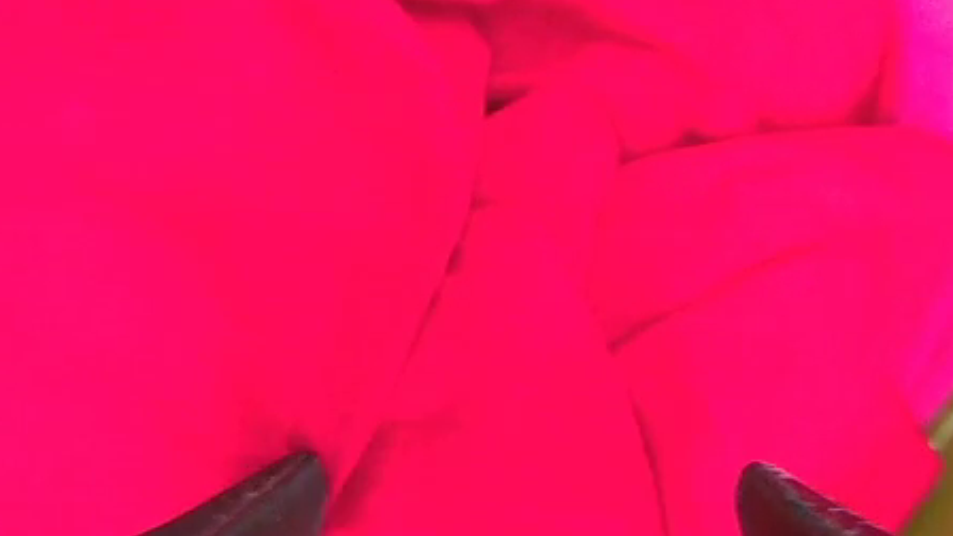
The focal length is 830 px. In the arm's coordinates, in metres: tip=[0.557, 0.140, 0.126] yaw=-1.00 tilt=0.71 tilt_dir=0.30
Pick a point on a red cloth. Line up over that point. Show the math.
Red cloth: pixel (201, 211)
Where the gripper would land: (519, 465)
Error right in the image ≈ -0.056 m
Error up in the image ≈ 0.046 m
Image right, in the arm's axes = (cos(yaw), sin(yaw)) = (cos(-1.00), sin(-1.00)) = (0.540, -0.841)
Image up, in the arm's axes = (-sin(yaw), cos(yaw)) = (0.841, 0.540)
Move = error right × image right + error up × image up = -0.056 × (0.540, -0.841) + 0.046 × (0.841, 0.540) = (0.008, 0.072) m
Target = tip + move = (0.557, 0.140) + (0.008, 0.072) = (0.565, 0.212) m
Distance to move = √(0.008² + 0.072²) = 0.072 m
Lined up before moving (within 0.02 m)? 0.072 ≥ 0.02, so no
